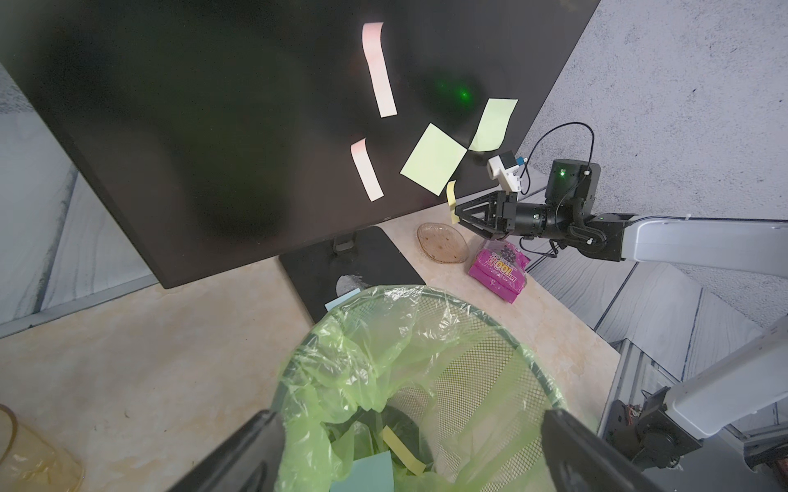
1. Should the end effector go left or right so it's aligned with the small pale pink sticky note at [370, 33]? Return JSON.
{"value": "left"}
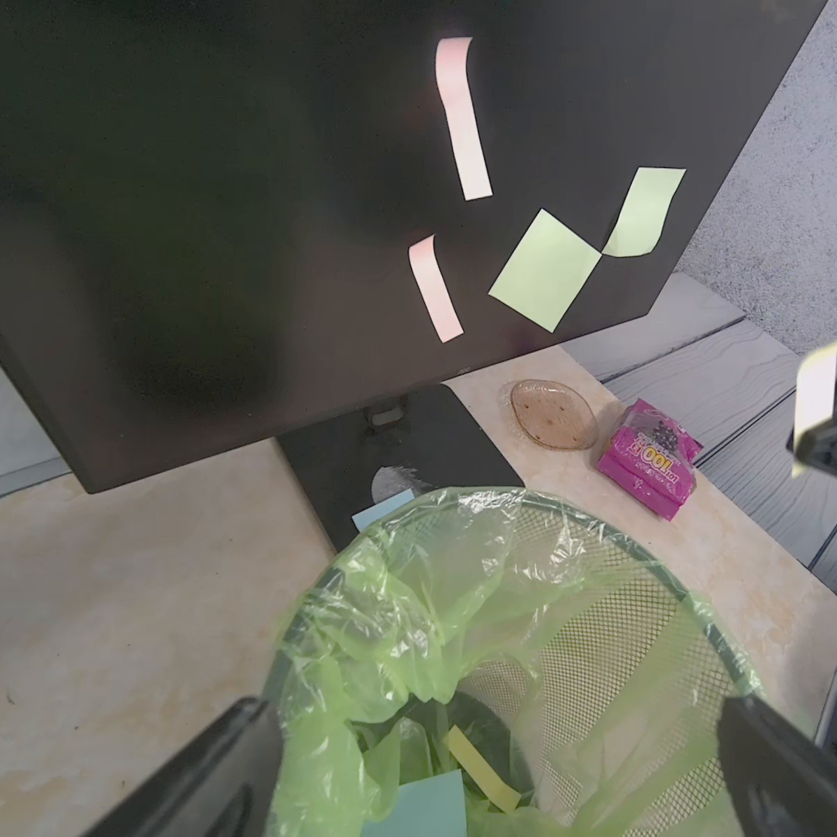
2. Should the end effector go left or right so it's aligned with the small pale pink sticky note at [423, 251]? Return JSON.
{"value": "left"}
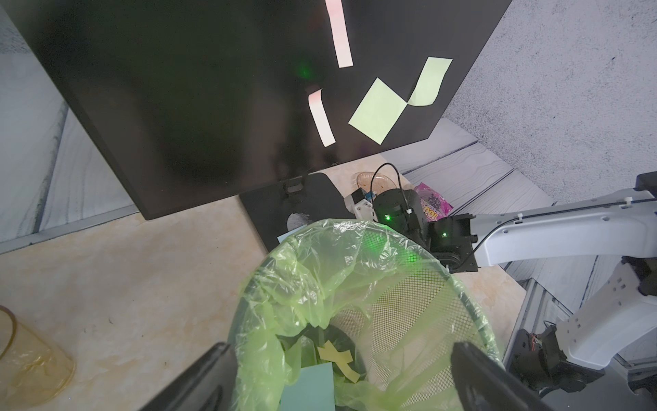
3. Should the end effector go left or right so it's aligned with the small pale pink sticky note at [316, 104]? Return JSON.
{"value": "left"}
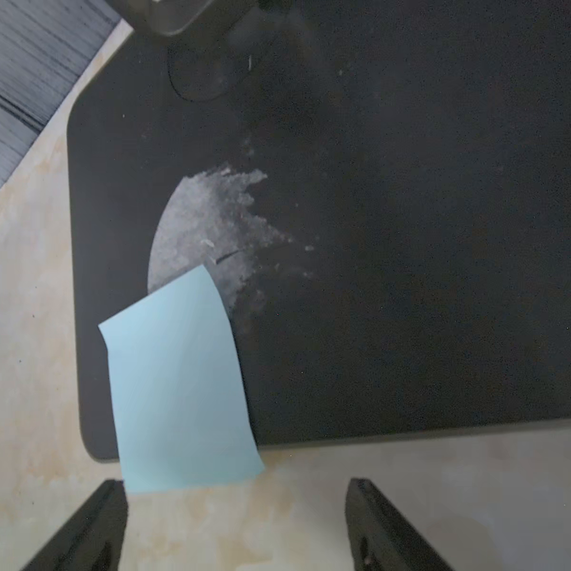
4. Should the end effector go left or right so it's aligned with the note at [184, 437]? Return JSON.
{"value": "left"}
